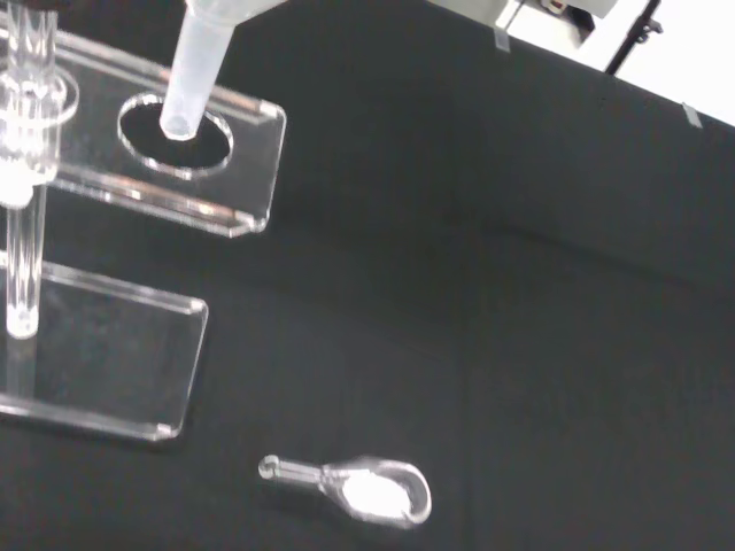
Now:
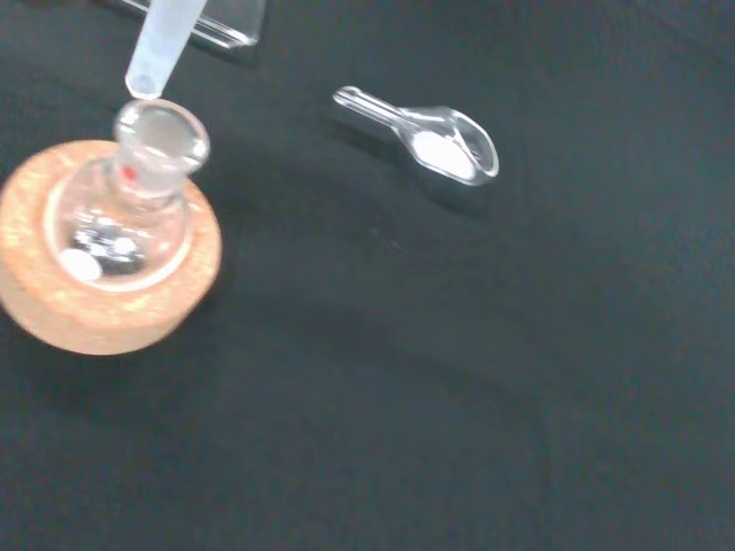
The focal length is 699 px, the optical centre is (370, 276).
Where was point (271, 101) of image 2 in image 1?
[196, 486]
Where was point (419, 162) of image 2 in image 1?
[351, 514]
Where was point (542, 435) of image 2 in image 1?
out of view
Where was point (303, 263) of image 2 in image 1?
out of view
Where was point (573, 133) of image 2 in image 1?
[526, 426]
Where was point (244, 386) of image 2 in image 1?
out of view
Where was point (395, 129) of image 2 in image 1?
[321, 488]
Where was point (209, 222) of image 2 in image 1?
out of view
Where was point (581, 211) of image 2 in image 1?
[536, 520]
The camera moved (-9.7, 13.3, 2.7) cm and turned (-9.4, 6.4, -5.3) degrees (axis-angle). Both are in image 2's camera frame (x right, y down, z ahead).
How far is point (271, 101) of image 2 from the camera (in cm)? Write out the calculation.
In image 1: (196, 486)
Lens distortion: small
Corrected for the turn = (196, 486) rotated by (9.4, -6.4, 5.3) degrees = (104, 351)
Parallax in y = 351 − 101 = 250 px
Pixels from centre = 351 − 276 = 75 px
Depth = (focal length × move down − pixels from centre × move ahead) / parallax = (699 × 13.3 − 75 × 2.7) / 250 = (9296.7 − 202.5) / 250 = 9094.2 / 250 = 36.4 cm
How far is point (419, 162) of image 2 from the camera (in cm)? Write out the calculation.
In image 1: (351, 514)
Lens distortion: small
Corrected for the turn = (351, 514) rotated by (9.4, -6.4, 5.3) degrees = (258, 387)
Parallax in y = 387 − 162 = 225 px
Pixels from centre = 387 − 276 = 111 px
Depth = (focal length × move down − pixels from centre × move ahead) / parallax = (699 × 13.3 − 111 × 2.7) / 225 = (9296.7 − 299.7) / 225 = 8997 / 225 = 40.0 cm
